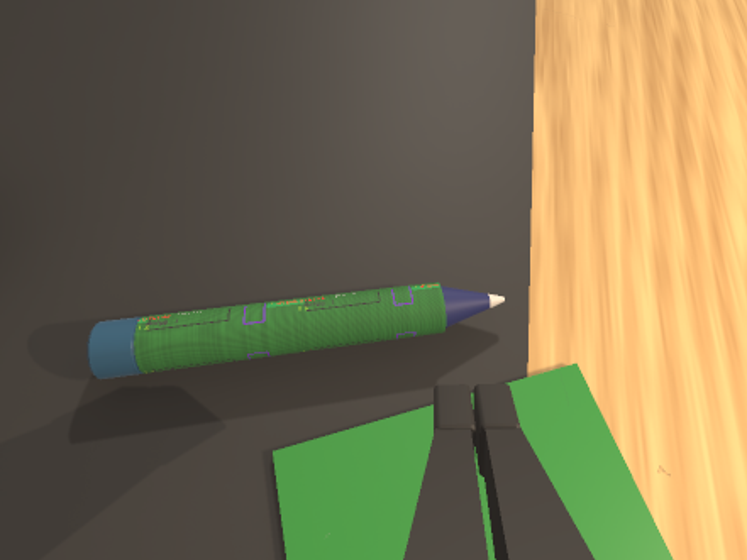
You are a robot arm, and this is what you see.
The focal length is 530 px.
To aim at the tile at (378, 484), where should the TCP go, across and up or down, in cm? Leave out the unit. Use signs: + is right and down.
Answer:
[-2.5, 4.8]
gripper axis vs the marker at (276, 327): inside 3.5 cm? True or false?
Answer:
False
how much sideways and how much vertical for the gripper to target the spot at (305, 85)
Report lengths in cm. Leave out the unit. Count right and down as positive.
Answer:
[-7.3, -6.8]
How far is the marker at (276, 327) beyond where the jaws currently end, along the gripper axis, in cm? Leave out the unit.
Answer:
5.3
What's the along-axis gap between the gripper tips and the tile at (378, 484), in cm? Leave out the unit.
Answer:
2.9
